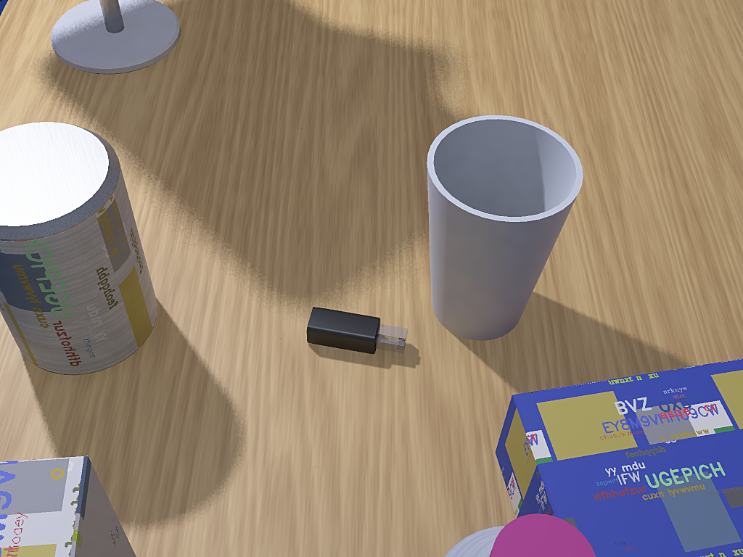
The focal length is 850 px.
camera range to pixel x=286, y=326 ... 45.7 centimetres.
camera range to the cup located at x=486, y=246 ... 38.5 centimetres.
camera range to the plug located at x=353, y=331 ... 43.8 centimetres.
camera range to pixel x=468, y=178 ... 43.4 centimetres.
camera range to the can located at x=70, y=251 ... 36.4 centimetres.
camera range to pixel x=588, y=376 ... 44.2 centimetres.
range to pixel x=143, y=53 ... 59.5 centimetres.
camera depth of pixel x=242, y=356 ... 44.3 centimetres.
